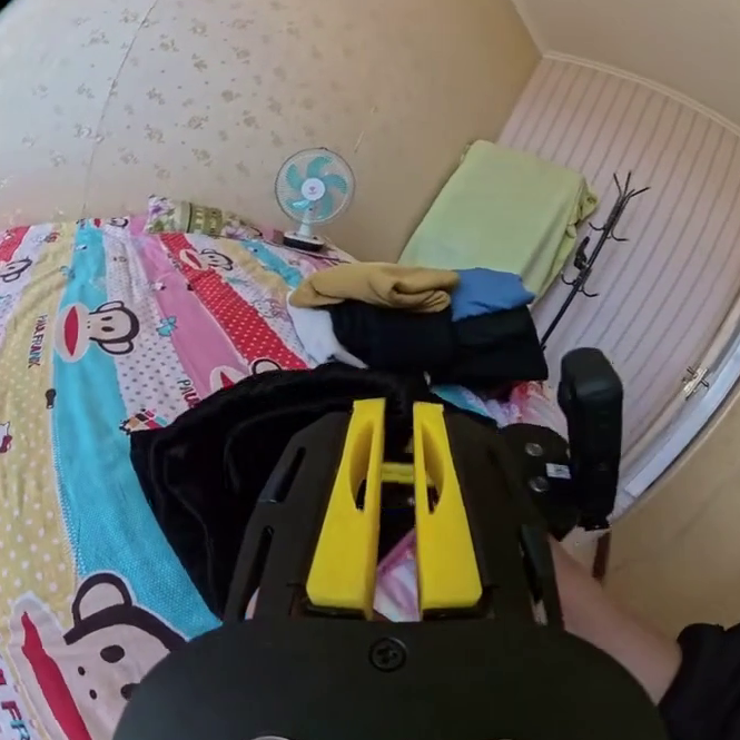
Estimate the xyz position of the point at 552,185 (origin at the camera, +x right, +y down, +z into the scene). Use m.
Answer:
(1.103, -1.212, 1.608)

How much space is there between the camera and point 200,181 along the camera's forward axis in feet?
3.729

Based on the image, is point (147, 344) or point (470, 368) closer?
point (147, 344)

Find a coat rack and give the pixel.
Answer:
(607, 229)

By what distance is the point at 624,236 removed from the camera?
5.061 feet

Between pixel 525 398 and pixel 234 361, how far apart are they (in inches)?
28.23

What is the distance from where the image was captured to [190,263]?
0.862 m

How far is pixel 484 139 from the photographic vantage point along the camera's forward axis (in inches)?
76.01

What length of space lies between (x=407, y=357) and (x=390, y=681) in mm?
584

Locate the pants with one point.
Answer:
(198, 455)

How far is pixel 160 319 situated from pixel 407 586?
0.635m

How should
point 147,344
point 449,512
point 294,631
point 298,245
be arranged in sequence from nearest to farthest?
point 294,631 < point 449,512 < point 147,344 < point 298,245

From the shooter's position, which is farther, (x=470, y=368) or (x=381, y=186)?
(x=381, y=186)

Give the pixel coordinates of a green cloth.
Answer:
(510, 210)

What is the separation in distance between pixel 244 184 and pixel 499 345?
1333 millimetres

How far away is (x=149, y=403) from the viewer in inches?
15.15

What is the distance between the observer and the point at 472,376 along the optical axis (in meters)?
0.668

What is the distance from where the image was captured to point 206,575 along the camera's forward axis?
213mm

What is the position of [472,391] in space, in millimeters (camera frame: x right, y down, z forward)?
(252, 49, 749)

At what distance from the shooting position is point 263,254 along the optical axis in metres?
1.139
